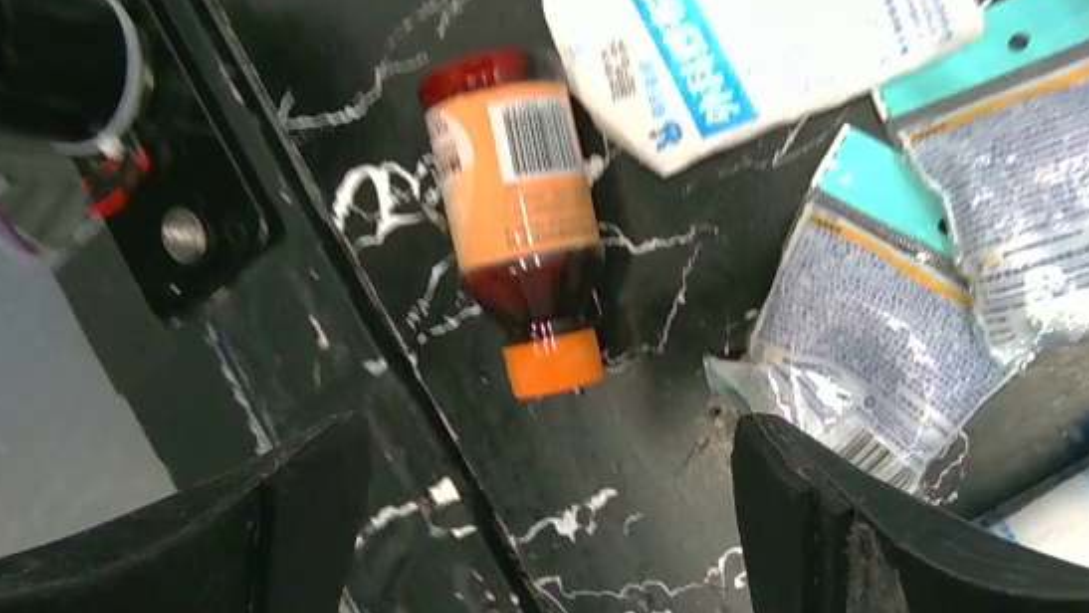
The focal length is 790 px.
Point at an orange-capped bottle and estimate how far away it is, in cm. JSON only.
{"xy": [500, 122], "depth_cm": 21.7}
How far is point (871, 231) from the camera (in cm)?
22.1
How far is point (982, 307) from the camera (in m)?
0.208
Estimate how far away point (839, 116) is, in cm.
22.9
